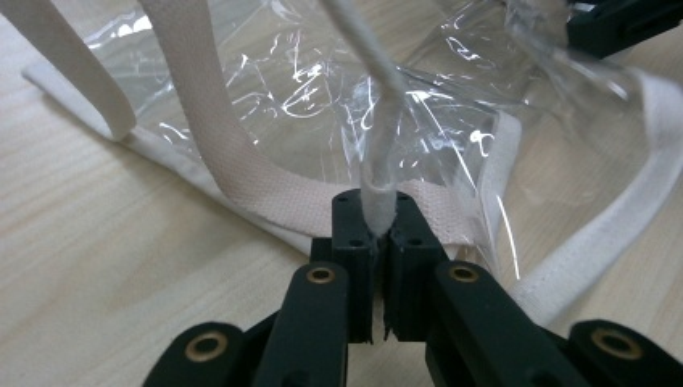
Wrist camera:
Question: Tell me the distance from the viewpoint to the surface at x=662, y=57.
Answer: Roughly 9.4 inches from the viewpoint.

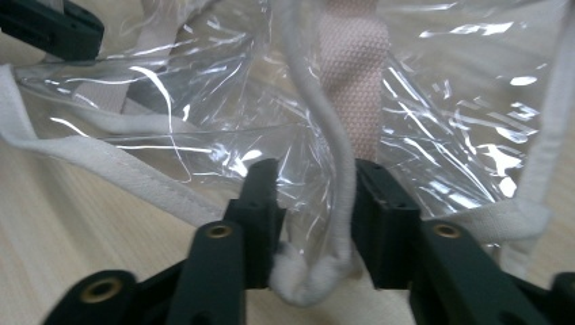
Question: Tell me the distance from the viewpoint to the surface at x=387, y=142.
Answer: Roughly 6.1 inches from the viewpoint.

